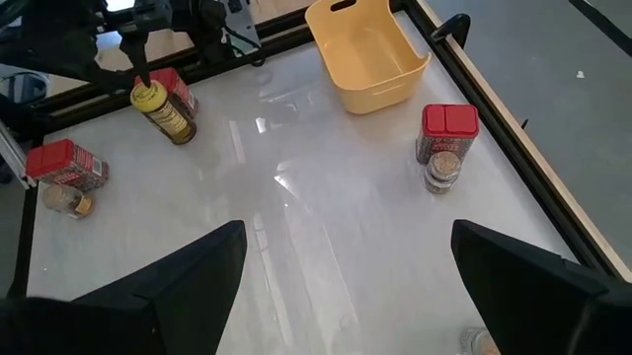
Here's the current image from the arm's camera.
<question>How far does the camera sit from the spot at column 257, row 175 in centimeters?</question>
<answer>49.7 cm.</answer>
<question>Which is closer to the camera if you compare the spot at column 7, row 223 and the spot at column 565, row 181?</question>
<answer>The spot at column 7, row 223.</answer>
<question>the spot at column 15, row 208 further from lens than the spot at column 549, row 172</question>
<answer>Yes.</answer>
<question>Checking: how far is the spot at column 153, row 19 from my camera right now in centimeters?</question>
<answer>35.0 cm.</answer>
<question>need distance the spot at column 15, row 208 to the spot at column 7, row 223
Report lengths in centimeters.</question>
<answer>2.6 cm.</answer>
